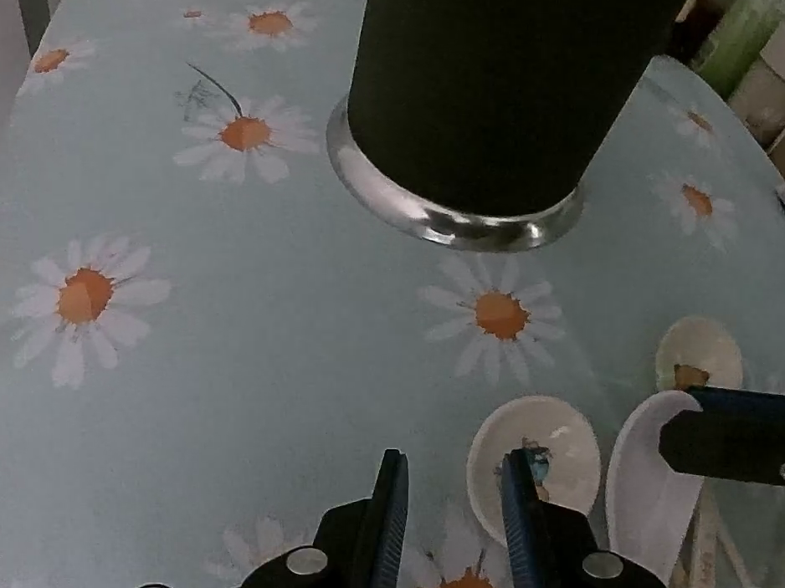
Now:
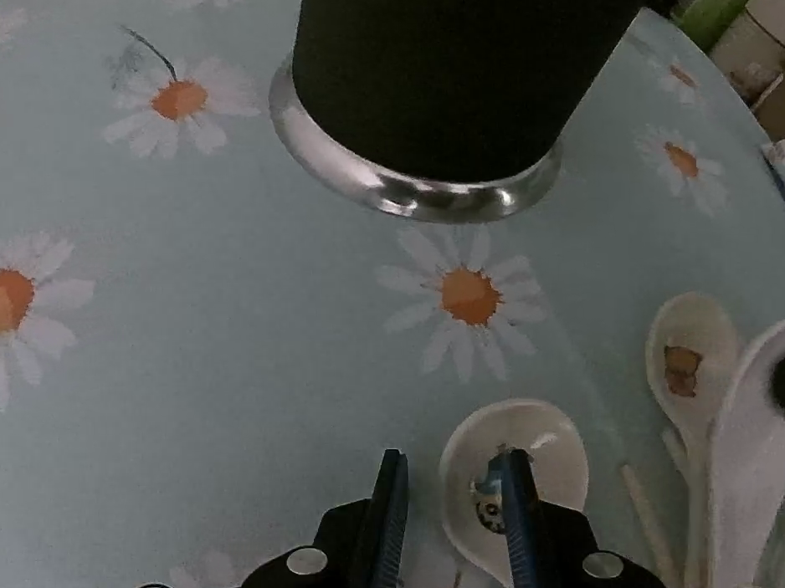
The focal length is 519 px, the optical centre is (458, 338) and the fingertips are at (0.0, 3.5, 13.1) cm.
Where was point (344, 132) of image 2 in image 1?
[394, 168]
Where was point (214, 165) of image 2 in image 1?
[278, 193]
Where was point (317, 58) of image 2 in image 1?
[373, 104]
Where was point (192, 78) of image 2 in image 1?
[256, 115]
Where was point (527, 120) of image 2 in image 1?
[554, 161]
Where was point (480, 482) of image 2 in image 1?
[504, 469]
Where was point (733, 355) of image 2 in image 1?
[738, 374]
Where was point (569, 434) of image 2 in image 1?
[583, 429]
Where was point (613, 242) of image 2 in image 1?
[629, 273]
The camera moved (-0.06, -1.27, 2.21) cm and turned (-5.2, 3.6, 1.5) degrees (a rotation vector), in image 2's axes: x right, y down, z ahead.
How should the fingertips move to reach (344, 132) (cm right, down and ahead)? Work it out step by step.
Match in image 1: (394, 168)
Lens distortion: too large to triangulate
Depth by eye ≈ 15.4 cm
Right of the camera ≈ -3.7 cm
Down from the camera ≈ -6.6 cm
From the fingertips = (right, down, depth) - fingertips = (-3.7, -6.6, 15.4) - (0.0, 3.5, 13.1) = (-3.7, -10.1, 2.3) cm
Between the fingers? no
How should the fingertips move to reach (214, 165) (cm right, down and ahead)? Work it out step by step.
Match in image 1: (278, 193)
Lens distortion: too large to triangulate
Depth by eye ≈ 15.3 cm
Right of the camera ≈ -8.2 cm
Down from the camera ≈ -5.8 cm
From the fingertips = (right, down, depth) - fingertips = (-8.2, -5.8, 15.3) - (0.0, 3.5, 13.1) = (-8.2, -9.3, 2.2) cm
Between the fingers? no
